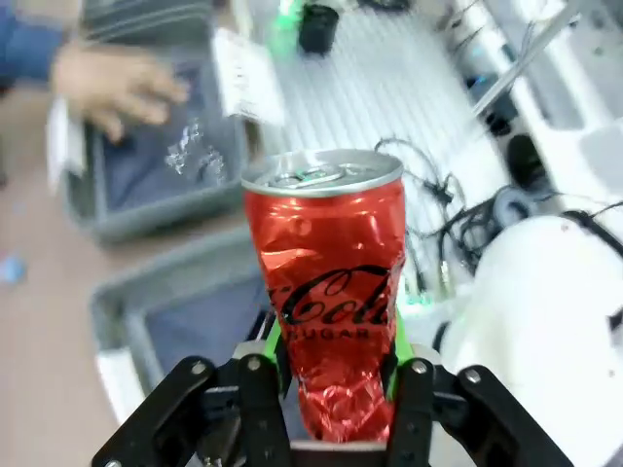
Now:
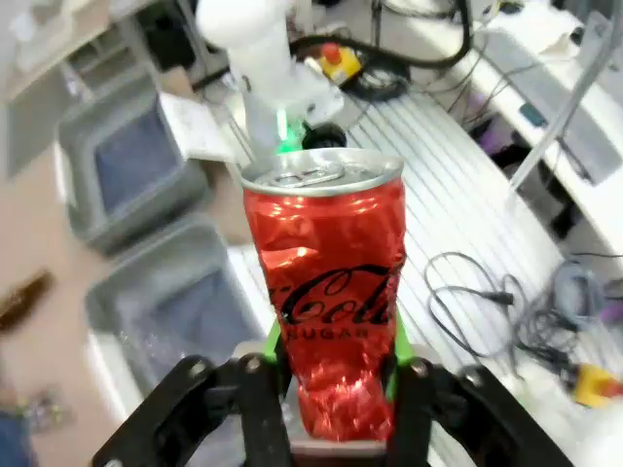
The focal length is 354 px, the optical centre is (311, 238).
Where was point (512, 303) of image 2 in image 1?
[451, 201]
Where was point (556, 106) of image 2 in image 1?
[533, 61]
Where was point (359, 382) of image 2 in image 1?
moved
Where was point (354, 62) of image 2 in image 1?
out of view
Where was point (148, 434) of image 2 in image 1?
on the gripper
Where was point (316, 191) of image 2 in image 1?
moved
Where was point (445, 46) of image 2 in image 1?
out of view
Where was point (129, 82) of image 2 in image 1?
out of view
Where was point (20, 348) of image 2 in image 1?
out of view
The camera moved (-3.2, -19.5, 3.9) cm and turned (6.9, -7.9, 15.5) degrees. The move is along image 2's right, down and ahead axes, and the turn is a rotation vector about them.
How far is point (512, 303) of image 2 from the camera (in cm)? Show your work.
Match in image 1: (451, 201)
Lens distortion: too large to triangulate
Depth ≈ 56.7 cm
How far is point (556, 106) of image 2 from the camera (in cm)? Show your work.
Match in image 1: (533, 61)
Lens distortion: too large to triangulate
Depth ≈ 58.0 cm
